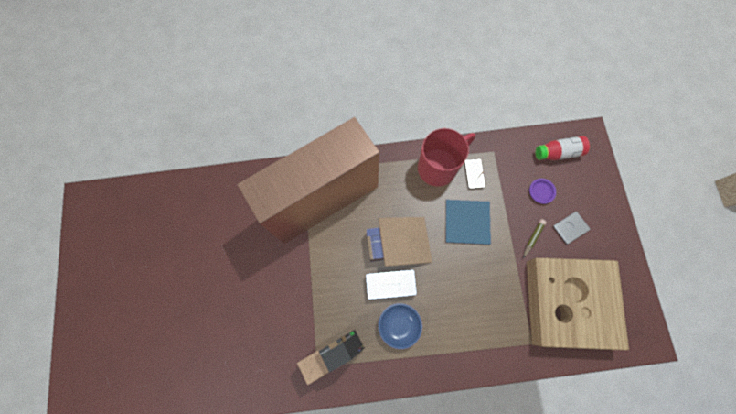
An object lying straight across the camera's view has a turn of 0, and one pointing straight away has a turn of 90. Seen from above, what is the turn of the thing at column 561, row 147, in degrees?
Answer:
9 degrees.
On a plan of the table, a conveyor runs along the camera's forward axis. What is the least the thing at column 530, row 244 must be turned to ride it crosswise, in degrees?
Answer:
57 degrees.
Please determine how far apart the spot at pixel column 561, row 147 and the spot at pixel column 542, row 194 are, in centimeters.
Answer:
10.9 cm.
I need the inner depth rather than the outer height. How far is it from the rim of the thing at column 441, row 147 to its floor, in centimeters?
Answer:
9.8 cm.
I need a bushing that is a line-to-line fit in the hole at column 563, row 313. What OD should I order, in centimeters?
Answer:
3.5 cm.
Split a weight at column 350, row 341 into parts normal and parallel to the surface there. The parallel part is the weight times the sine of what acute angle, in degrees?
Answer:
74 degrees.
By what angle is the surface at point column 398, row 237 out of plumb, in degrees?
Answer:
67 degrees.
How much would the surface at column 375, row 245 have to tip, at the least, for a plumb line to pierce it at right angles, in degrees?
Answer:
0 degrees.
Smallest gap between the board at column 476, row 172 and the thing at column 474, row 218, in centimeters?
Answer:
2.8 cm.
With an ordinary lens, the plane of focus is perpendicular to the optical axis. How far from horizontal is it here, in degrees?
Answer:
16 degrees.
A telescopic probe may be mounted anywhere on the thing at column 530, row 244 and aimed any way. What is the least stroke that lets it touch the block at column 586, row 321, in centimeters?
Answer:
0.9 cm.
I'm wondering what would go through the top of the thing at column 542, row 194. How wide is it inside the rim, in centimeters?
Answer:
4.8 cm.
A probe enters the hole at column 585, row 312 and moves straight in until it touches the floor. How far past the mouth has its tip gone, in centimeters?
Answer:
0.6 cm.
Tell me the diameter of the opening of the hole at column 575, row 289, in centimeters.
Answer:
5.0 cm.
